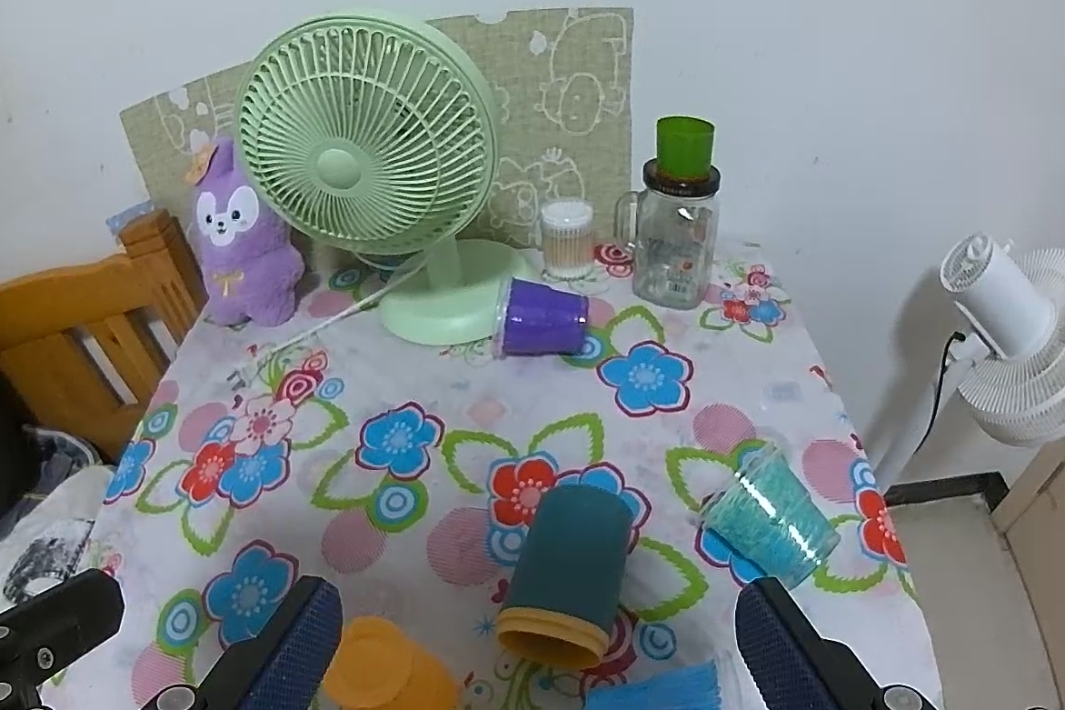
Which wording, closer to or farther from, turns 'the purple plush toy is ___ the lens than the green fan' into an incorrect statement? closer to
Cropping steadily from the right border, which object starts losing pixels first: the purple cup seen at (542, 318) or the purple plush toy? the purple cup
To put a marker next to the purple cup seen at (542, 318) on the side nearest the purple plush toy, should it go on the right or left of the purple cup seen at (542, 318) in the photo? left
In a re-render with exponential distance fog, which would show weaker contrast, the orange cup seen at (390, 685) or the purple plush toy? the purple plush toy
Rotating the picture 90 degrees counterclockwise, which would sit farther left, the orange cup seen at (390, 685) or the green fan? the green fan
